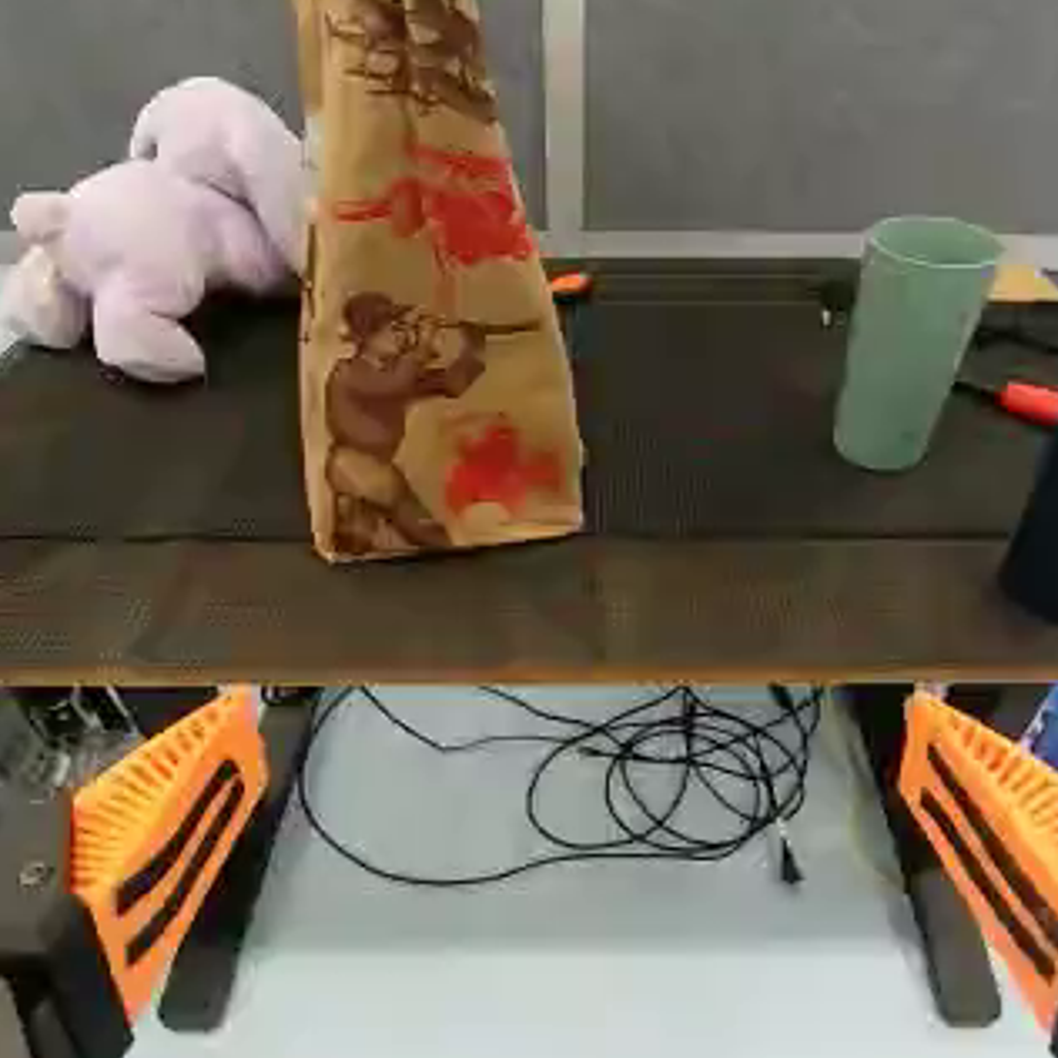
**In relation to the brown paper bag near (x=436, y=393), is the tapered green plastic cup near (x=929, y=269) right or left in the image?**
right

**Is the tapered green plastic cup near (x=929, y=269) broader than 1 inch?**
yes

